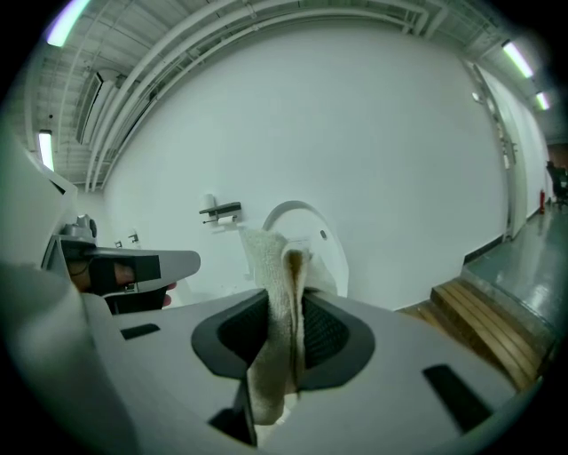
The folded cloth at pixel x=273, y=266 vs the spot at pixel x=192, y=287, which is nearer the lens? The folded cloth at pixel x=273, y=266.
How much distance separates the camera from the spot at pixel x=392, y=271? Roughly is fine. About 73 centimeters.
Seen from the camera, which is farther off, the spot at pixel x=209, y=285 or the spot at pixel x=366, y=131? The spot at pixel x=209, y=285.
Calculate the distance from the spot at pixel x=202, y=128 to the spot at pixel x=209, y=285. Roughly is fine. About 132 centimeters.
Say how far the spot at pixel x=256, y=203 is from the folded cloth at pixel x=273, y=266. Roughly is fine. About 78 centimeters.
depth of the spot at pixel x=256, y=203
Roughly is fine. About 83 centimeters.
Is the spot at pixel x=202, y=128 located more distant from the camera compared to the spot at pixel x=212, y=297? No.
